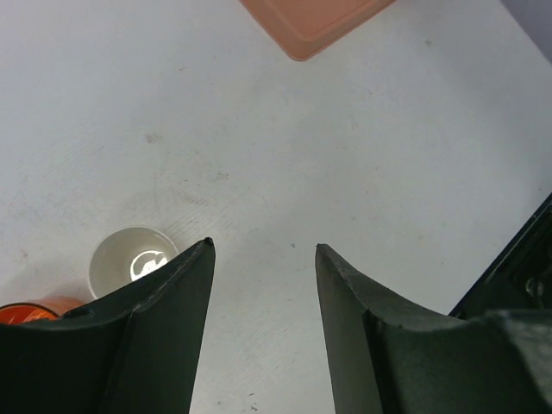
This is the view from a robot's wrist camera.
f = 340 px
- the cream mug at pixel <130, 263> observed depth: 0.37 meters.
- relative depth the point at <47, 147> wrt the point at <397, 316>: 0.32 meters.
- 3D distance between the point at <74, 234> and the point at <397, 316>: 0.40 meters.
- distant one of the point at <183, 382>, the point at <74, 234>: The point at <74, 234>.
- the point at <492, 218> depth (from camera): 0.51 meters.
